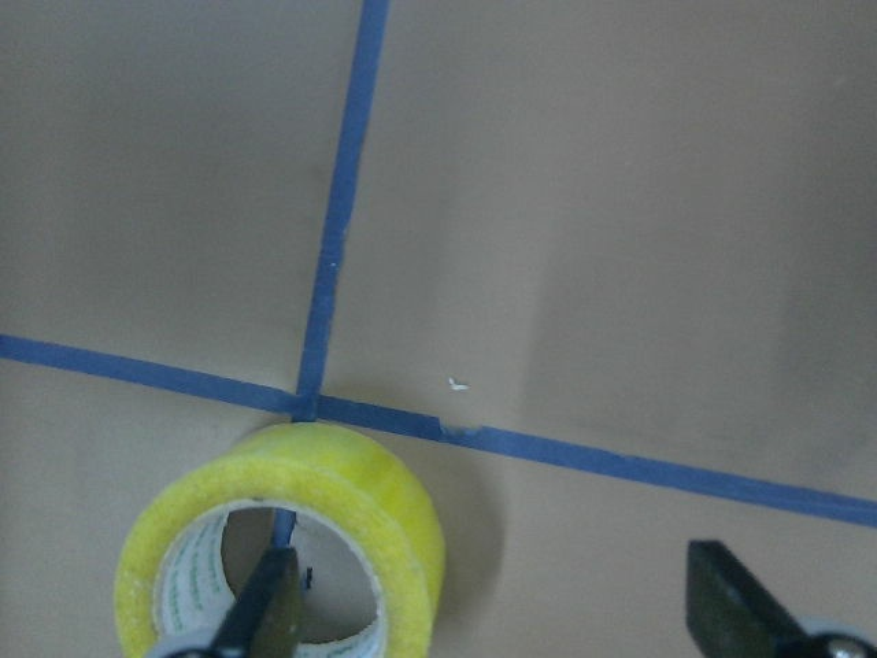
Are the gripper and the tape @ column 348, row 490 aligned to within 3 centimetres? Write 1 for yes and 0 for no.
0

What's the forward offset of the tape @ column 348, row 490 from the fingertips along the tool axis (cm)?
4.4 centimetres

